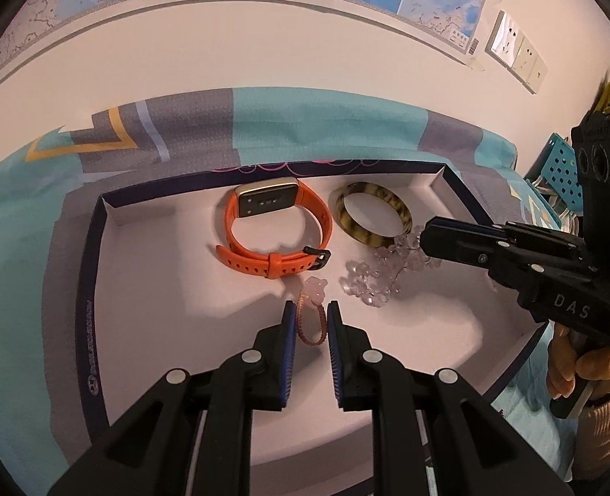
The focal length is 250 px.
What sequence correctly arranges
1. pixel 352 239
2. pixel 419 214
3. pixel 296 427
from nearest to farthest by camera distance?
1. pixel 296 427
2. pixel 352 239
3. pixel 419 214

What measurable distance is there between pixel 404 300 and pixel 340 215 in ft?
0.240

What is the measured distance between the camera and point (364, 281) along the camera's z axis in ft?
0.499

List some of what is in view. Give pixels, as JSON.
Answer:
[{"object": "tray", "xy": [91, 309]}]

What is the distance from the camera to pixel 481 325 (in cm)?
15.0

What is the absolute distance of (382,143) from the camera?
0.284 m

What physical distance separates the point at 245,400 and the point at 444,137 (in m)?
0.406

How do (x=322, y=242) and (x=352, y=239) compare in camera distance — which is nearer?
(x=322, y=242)

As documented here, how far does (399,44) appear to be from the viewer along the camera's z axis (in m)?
0.196

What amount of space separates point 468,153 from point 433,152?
107 mm

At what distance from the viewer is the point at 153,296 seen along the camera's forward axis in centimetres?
11.9

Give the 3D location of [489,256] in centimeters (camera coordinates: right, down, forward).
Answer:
(9.4, 0.4, 10.0)

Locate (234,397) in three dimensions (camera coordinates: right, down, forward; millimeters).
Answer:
(-20, 43, 60)

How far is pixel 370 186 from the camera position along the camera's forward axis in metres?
0.198

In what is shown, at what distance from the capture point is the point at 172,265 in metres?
0.132

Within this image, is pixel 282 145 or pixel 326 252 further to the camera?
pixel 282 145

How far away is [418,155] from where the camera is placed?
26.1cm

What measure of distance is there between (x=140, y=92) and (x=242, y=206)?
0.547 feet
